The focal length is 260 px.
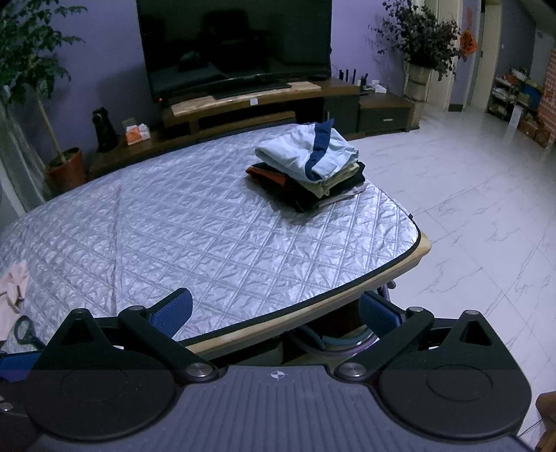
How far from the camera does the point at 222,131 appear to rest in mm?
1215

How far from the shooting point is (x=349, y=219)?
549 millimetres

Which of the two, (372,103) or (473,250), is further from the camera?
(372,103)

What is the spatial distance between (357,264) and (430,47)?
5.797 feet

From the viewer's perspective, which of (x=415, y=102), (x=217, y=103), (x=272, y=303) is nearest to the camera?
(x=272, y=303)

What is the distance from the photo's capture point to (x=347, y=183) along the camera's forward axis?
1.907 ft

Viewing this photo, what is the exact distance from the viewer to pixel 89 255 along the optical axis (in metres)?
0.499

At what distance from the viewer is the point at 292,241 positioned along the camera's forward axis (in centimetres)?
51.1

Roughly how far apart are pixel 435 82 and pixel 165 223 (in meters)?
3.059

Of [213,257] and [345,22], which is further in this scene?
[345,22]

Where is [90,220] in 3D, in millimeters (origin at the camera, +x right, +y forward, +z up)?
(-507, 583, 36)

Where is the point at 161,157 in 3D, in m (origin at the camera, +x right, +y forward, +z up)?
(-0.377, 0.776, 0.251)

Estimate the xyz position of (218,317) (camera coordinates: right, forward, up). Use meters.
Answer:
(-0.094, 0.400, -0.135)

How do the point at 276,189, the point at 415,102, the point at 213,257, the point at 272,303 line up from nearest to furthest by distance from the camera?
the point at 272,303, the point at 213,257, the point at 276,189, the point at 415,102

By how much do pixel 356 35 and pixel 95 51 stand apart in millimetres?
1767

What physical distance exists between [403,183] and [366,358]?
1449 millimetres

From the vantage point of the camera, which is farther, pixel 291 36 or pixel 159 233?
pixel 291 36

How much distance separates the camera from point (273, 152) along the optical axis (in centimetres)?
55.7

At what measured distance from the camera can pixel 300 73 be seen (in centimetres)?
136.8

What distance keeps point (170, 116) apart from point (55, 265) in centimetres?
88.1

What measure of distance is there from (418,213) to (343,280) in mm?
918

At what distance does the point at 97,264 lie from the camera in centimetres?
48.1

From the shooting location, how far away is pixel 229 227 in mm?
542
